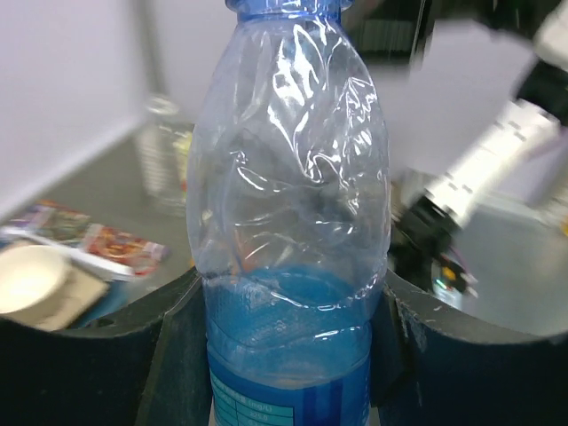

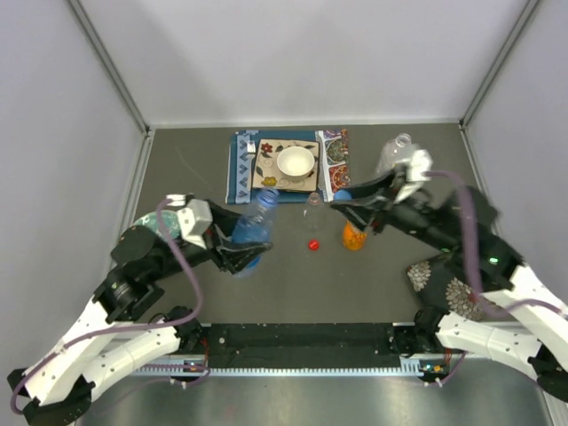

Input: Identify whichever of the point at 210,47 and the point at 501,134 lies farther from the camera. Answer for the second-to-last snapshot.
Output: the point at 210,47
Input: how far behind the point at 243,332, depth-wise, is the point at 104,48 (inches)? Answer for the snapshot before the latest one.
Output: about 28 inches
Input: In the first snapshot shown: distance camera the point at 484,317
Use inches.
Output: about 23 inches
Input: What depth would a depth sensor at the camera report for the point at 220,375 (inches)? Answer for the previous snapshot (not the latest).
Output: about 4 inches
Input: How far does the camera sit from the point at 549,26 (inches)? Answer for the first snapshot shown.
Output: about 13 inches
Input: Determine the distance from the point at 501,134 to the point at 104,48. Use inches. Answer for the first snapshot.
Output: about 33 inches
